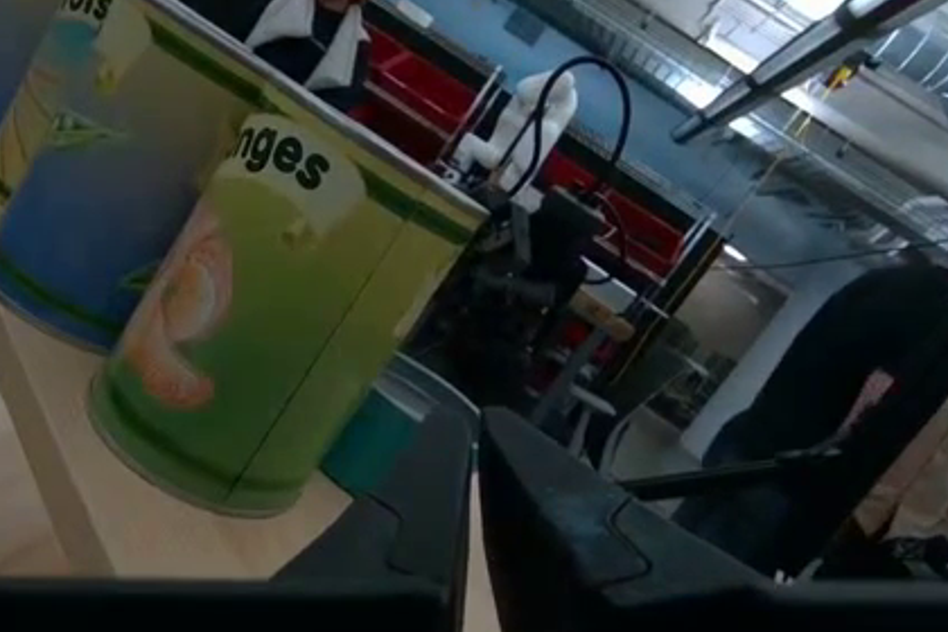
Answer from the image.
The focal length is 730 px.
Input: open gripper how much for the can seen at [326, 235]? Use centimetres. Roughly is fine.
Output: About 6cm across.
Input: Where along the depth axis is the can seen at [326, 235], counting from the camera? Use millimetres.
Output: Depth: 162mm.
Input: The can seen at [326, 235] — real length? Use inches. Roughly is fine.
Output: It measures roughly 4in.
